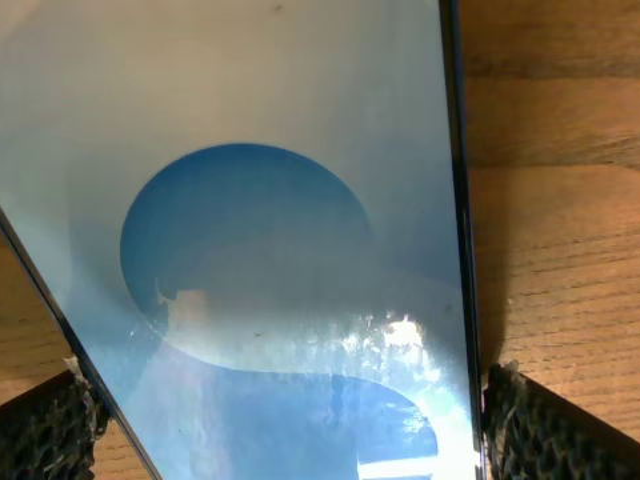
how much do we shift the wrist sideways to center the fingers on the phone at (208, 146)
left: 1.4cm

